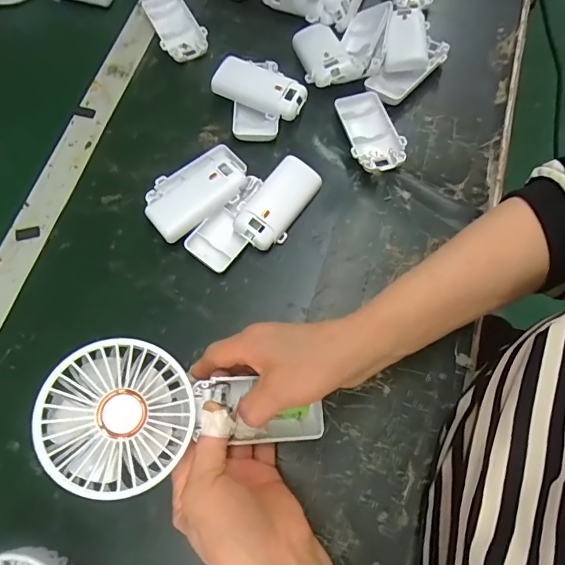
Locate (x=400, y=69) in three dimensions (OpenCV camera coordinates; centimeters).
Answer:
(12.3, -22.1, 46.1)

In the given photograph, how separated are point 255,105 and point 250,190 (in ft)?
0.325

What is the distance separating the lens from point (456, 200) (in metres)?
0.414

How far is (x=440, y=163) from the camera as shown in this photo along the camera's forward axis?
432mm

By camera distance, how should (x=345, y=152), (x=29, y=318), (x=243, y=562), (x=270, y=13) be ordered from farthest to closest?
(x=270, y=13)
(x=345, y=152)
(x=29, y=318)
(x=243, y=562)

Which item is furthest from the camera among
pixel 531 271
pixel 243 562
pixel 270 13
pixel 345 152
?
pixel 270 13

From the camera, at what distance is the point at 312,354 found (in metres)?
0.273

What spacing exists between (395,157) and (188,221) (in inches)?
7.94

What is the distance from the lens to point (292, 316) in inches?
15.10

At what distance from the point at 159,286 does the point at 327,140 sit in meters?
0.217

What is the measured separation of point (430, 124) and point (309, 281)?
0.694ft

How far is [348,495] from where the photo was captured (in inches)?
13.13

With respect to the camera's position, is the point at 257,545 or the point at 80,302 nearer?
the point at 257,545

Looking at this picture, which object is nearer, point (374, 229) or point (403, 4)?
point (374, 229)

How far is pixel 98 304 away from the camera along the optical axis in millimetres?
397

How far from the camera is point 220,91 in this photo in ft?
1.489

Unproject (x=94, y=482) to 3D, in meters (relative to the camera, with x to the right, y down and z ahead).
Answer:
(-0.109, 0.116, 0.257)

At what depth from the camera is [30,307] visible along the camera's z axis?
0.391 m

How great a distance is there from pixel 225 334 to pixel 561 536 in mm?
267

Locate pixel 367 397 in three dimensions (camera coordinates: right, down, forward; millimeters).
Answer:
(68, 93, 357)

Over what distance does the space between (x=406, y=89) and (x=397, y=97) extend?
0.011 metres

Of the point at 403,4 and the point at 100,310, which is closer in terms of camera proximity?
the point at 100,310

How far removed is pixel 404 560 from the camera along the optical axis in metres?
0.319
